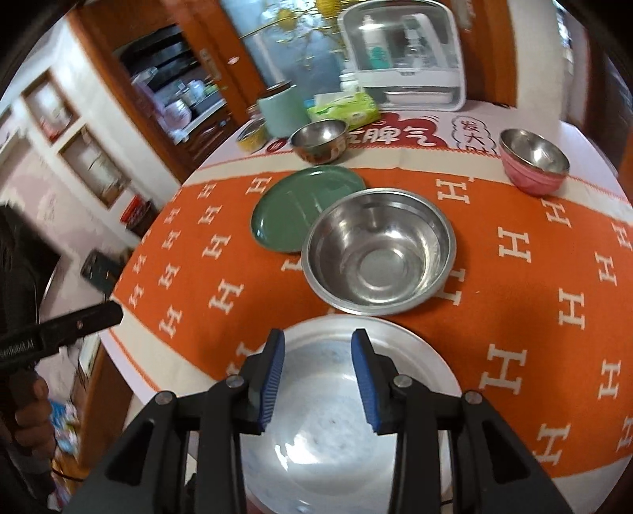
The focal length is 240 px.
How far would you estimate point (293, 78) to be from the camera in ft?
2.00

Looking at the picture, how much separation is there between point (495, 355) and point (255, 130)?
655 mm

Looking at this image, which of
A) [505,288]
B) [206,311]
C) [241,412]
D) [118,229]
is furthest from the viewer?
[118,229]

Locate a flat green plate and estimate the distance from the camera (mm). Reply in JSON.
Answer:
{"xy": [303, 205], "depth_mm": 358}

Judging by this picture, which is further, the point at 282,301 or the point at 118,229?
the point at 118,229

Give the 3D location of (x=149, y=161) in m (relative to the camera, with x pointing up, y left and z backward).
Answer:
(0.730, 1.104, -1.185)

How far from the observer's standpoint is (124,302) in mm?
421

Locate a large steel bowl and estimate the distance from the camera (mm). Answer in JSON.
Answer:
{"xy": [379, 252], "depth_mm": 275}

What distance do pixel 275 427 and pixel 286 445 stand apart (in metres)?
0.02

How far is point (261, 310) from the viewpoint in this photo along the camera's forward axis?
0.29 m

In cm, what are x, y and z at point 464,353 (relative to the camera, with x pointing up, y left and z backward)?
(-7.6, -13.8, -18.8)

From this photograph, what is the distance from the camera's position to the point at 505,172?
0.902ft

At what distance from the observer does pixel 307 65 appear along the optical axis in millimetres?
560

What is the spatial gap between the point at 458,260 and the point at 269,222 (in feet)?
0.89

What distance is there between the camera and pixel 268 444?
7.50 inches

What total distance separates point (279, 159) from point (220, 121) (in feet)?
4.63

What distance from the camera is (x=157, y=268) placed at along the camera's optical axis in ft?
1.40

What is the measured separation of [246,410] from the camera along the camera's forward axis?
0.07 meters

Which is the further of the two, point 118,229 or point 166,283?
point 118,229
